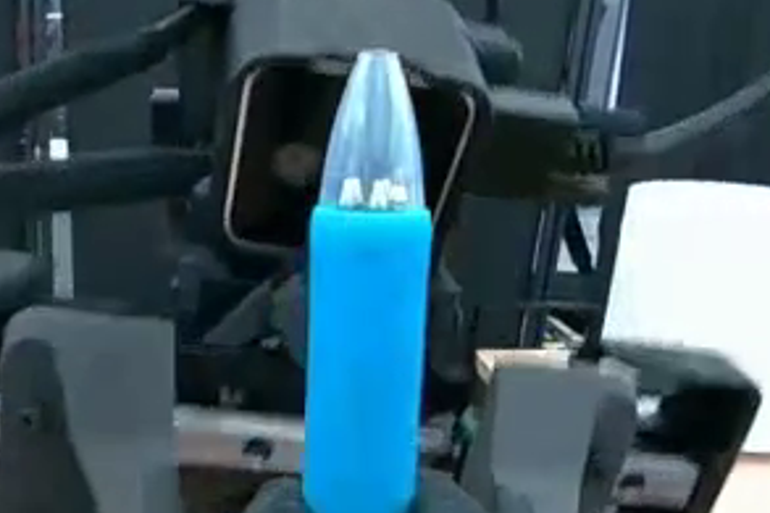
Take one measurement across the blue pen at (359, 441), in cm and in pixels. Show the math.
Real size: about 1.2 cm
Edges: (306, 438), (419, 445)
Size in pixels = sqrt((419 - 306)^2 + (445 - 438)^2) = 113 px
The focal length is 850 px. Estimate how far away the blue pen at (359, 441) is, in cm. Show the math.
Depth = focal length * real size / size in pixels = 850 * 1.2 / 113 = 9.0 cm
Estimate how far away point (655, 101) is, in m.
1.36
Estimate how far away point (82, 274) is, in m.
1.40
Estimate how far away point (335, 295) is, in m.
0.09
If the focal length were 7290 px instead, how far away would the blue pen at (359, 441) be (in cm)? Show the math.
Depth = focal length * real size / size in pixels = 7290 * 1.2 / 113 = 77.4 cm
